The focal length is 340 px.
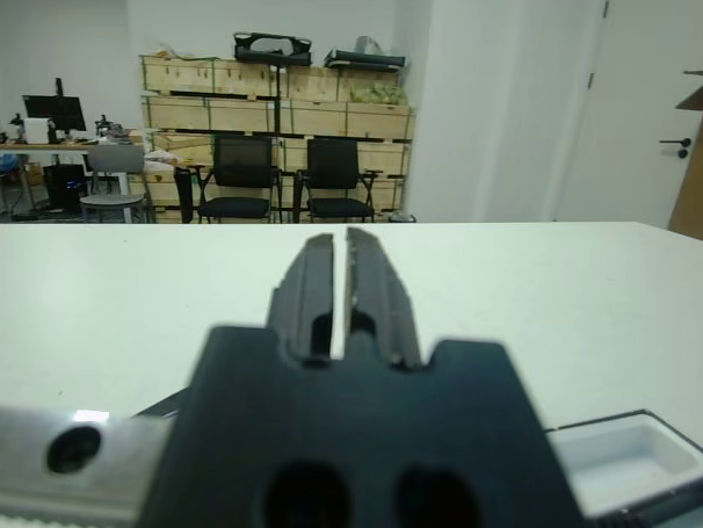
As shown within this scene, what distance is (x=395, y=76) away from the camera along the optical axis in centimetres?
279.5

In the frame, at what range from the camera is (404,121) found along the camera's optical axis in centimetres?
278.9

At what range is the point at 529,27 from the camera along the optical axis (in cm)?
244.2

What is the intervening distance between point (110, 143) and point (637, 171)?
12.548 ft

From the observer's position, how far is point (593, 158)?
2554 mm

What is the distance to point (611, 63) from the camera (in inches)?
93.81

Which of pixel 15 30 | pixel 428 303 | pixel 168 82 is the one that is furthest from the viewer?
pixel 15 30

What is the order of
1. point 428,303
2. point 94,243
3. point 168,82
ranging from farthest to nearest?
1. point 168,82
2. point 94,243
3. point 428,303

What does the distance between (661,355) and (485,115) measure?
2713 mm

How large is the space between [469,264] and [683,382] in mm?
256

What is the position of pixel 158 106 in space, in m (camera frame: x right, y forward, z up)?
(-1.381, 2.398, 1.130)

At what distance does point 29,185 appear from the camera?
3.208 metres

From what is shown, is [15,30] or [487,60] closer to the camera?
[487,60]

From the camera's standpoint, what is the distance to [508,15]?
2409mm

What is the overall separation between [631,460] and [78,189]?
12.777 feet

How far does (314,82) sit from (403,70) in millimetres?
758

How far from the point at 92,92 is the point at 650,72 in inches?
185.64

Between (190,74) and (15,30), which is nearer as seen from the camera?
(190,74)

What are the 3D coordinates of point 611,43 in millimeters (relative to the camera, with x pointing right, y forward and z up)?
(1762, 2371, 1493)

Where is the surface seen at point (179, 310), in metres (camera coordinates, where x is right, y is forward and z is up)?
(-0.165, 0.319, -0.044)

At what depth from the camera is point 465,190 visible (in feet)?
9.211

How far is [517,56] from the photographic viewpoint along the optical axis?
2501 mm

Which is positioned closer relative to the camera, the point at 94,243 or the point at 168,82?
the point at 94,243
